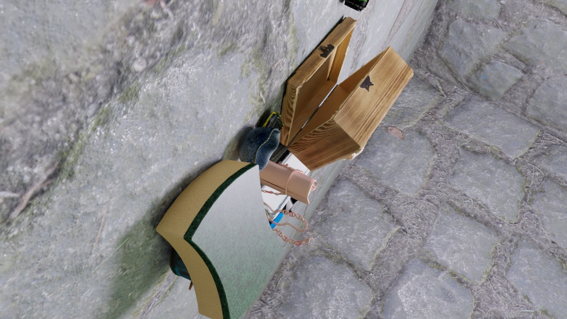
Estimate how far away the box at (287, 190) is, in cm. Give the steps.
Edges: (263, 201), (315, 179)
True size: about 15.5 cm
Size in pixels = sqrt((315 - 263)^2 + (201 - 179)^2) = 56 px
Focal length: about 410 px
Distance from the camera = focal length * true size / size in pixels = 410 * 15.5 / 56 = 113.5 cm
